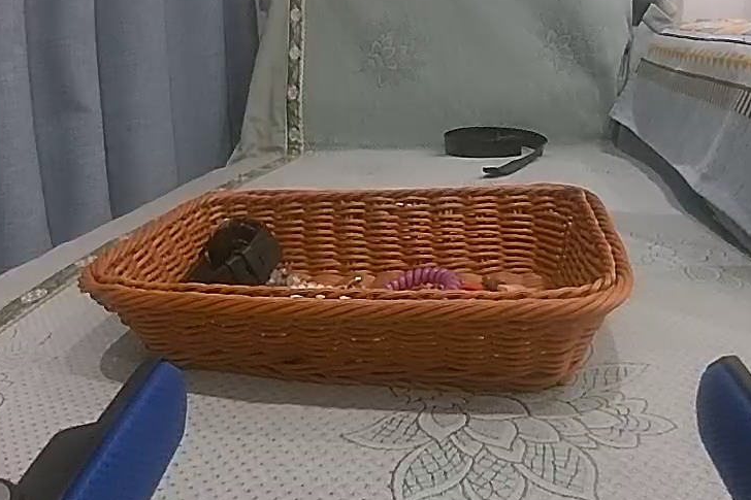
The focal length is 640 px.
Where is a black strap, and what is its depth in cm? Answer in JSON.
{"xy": [480, 143], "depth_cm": 110.0}
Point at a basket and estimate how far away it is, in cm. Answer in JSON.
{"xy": [434, 339], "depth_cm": 28.6}
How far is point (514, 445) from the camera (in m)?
0.259
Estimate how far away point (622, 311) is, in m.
0.397
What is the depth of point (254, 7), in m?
1.410
